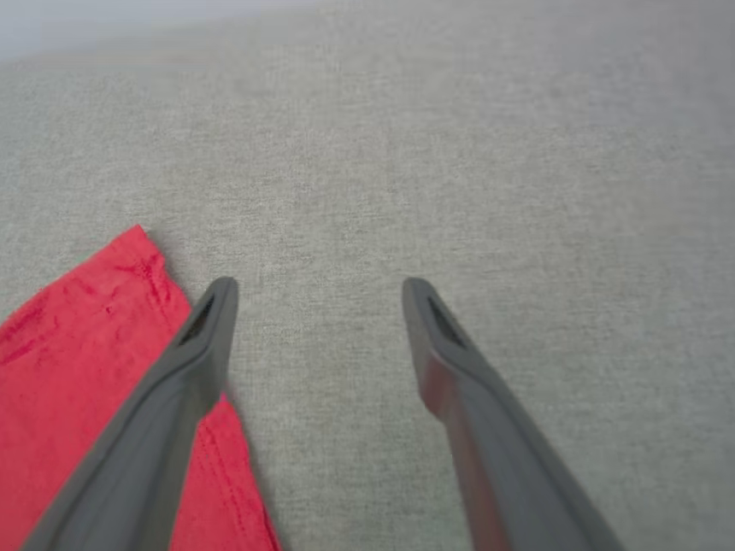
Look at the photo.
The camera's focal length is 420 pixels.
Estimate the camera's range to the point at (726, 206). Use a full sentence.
From where the picture was taken, the point at (726, 206) is about 21.0 centimetres away.
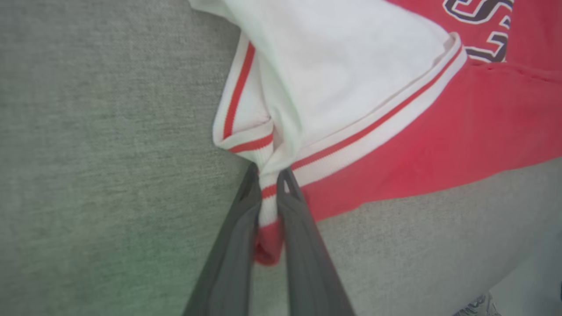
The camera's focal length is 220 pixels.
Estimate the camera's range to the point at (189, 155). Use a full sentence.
From where the picture was taken, the point at (189, 155) is about 9.3 centimetres away.
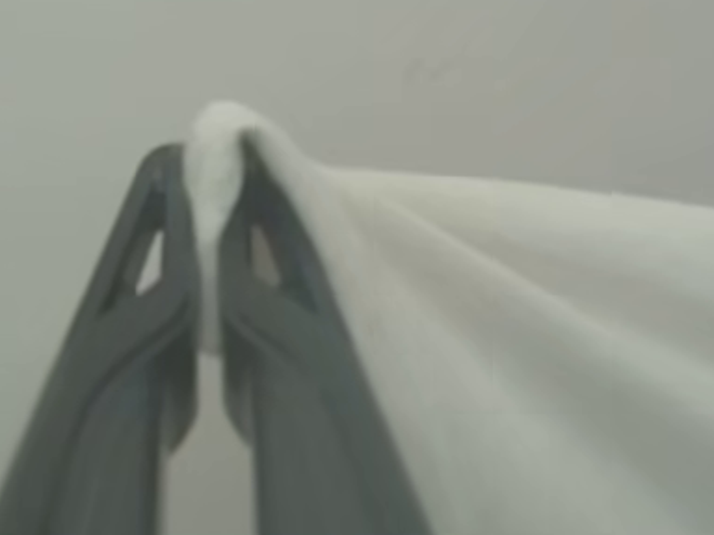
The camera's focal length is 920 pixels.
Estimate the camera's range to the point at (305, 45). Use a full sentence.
From where the picture was taken, the point at (305, 45) is about 46.5 centimetres away.
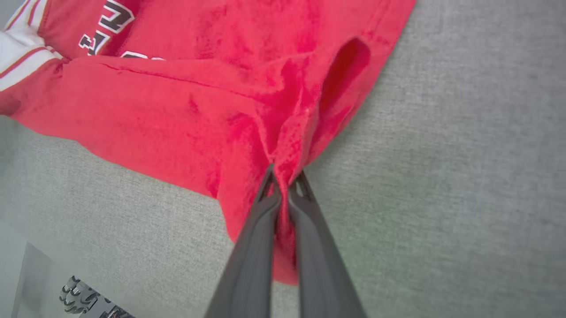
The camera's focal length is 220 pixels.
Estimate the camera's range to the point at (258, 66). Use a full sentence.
From where the picture was taken, the point at (258, 66) is about 13.9 centimetres away.
